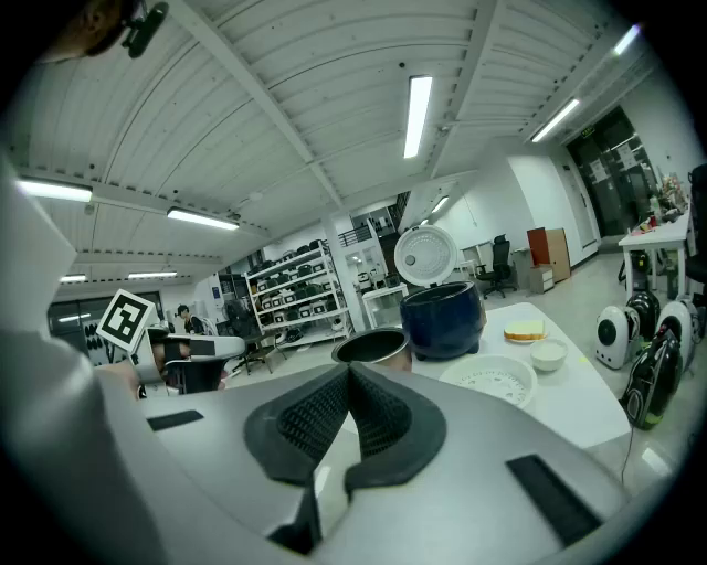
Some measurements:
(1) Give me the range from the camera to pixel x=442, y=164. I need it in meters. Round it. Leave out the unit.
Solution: 2.8
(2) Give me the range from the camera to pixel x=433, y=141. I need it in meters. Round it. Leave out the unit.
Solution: 2.1
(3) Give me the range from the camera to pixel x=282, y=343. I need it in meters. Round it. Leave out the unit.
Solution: 3.2
